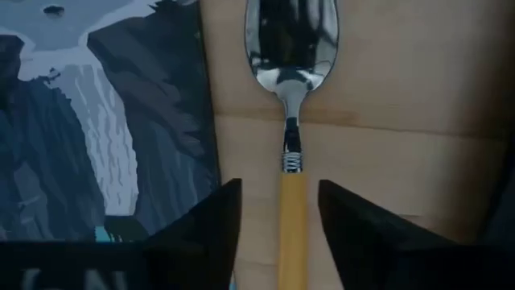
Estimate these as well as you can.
Q1. Check whether the end effector's approach axis comes within 28 mm of the spoon. (Y/N)
A1. N

Q2. The spoon — how far ahead of the fingertips along the approach axis? A rough figure will do. Tell me briefly.
A2. It's 29 mm.

